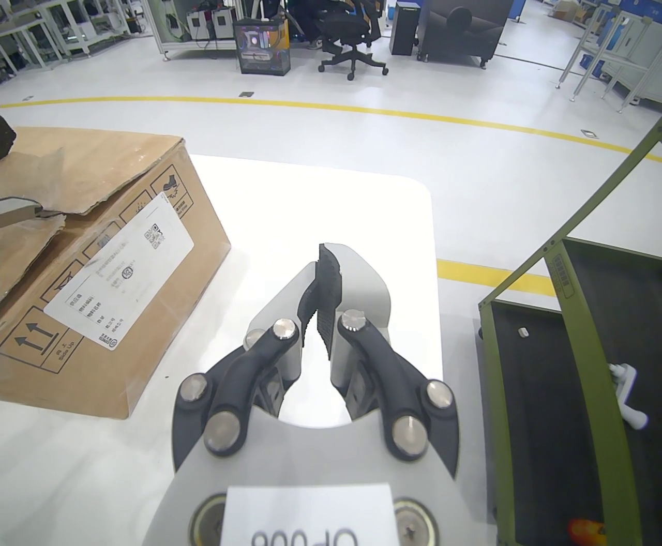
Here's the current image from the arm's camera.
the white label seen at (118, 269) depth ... 0.20 m
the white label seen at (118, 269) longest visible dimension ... 0.13 m
